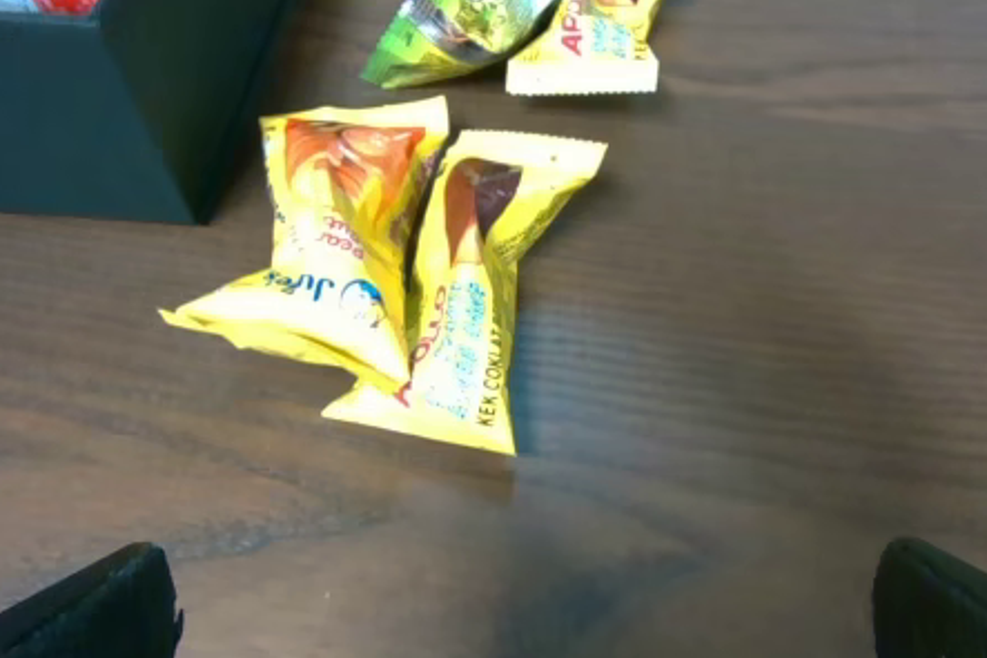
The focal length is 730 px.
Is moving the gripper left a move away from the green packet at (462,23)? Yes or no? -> no
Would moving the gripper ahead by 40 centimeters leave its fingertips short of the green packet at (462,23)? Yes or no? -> no
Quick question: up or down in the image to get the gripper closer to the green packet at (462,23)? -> up
